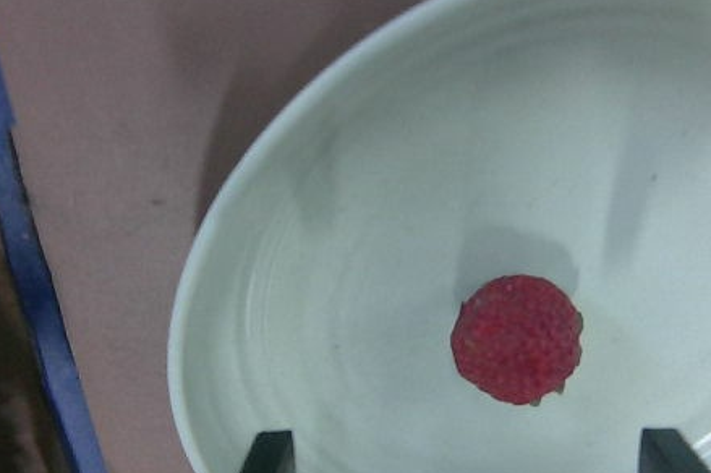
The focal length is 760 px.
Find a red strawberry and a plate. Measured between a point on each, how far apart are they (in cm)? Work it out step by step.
Red strawberry: at (517, 328), depth ≈ 18.9 cm
Plate: at (664, 125), depth ≈ 17.1 cm
Difference across the image ≈ 5.6 cm
Depth difference = 18.9 - 17.1 = 1.8 cm
Distance = √(difference across the image² + depth difference²) = √(5.6² + 1.8²) = 5.9 cm
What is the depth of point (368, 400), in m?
0.20
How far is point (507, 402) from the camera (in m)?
0.21
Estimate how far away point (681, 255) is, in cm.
19.5
